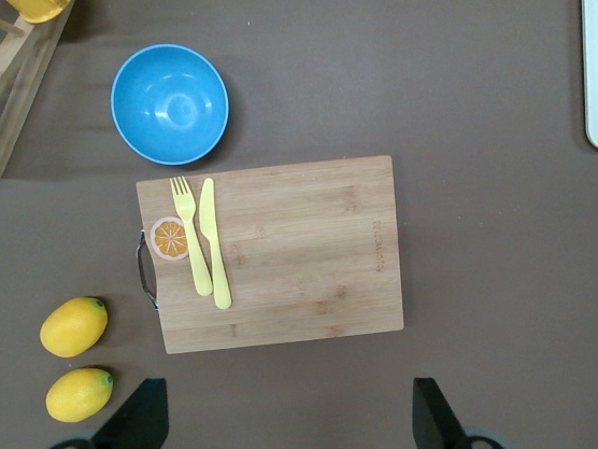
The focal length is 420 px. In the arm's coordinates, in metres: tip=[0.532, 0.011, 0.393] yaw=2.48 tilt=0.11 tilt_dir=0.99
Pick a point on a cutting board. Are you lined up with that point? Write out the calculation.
Cutting board: pixel (308, 230)
Spot straight below the gripper: (306, 218)
Offset right in the image ≈ 0.002 m
Offset up in the image ≈ -0.017 m
Image right, in the arm's axes = (cos(yaw), sin(yaw)) = (cos(2.48), sin(2.48)) = (-0.789, 0.614)
Image up, in the arm's axes = (-sin(yaw), cos(yaw)) = (-0.614, -0.789)
Move = offset right × image right + offset up × image up = 0.002 × (-0.789, 0.614) + (-0.017) × (-0.614, -0.789) = (0.009, 0.015) m
Target = tip + move = (0.532, 0.011) + (0.009, 0.015) = (0.541, 0.026) m
Length of the move = √(0.009² + 0.015²) = 0.017 m
Lined up (within 0.02 m)? 0.017 < 0.02, so yes
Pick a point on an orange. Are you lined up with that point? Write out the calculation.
Orange: pixel (169, 241)
Spot straight below the gripper: (306, 218)
Offset right in the image ≈ -0.178 m
Offset up in the image ≈ -0.025 m
Image right, in the arm's axes = (cos(yaw), sin(yaw)) = (cos(2.48), sin(2.48)) = (-0.789, 0.614)
Image up, in the arm's axes = (-sin(yaw), cos(yaw)) = (-0.614, -0.789)
Move = offset right × image right + offset up × image up = -0.178 × (-0.789, 0.614) + (-0.025) × (-0.614, -0.789) = (0.156, -0.090) m
Target = tip + move = (0.532, 0.011) + (0.156, -0.090) = (0.688, -0.079) m
Length of the move = √(0.156² + (-0.090)²) = 0.180 m
Lined up (within 0.02 m)? 0.180 ≥ 0.02, so no
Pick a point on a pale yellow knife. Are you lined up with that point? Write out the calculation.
Pale yellow knife: pixel (208, 208)
Spot straight below the gripper: (306, 218)
Offset right in the image ≈ -0.126 m
Offset up in the image ≈ 0.017 m
Image right, in the arm's axes = (cos(yaw), sin(yaw)) = (cos(2.48), sin(2.48)) = (-0.789, 0.614)
Image up, in the arm's axes = (-sin(yaw), cos(yaw)) = (-0.614, -0.789)
Move = offset right × image right + offset up × image up = -0.126 × (-0.789, 0.614) + 0.017 × (-0.614, -0.789) = (0.089, -0.091) m
Target = tip + move = (0.532, 0.011) + (0.089, -0.091) = (0.621, -0.080) m
Length of the move = √(0.089² + (-0.091)²) = 0.127 m
Lined up (within 0.02 m)? 0.127 ≥ 0.02, so no
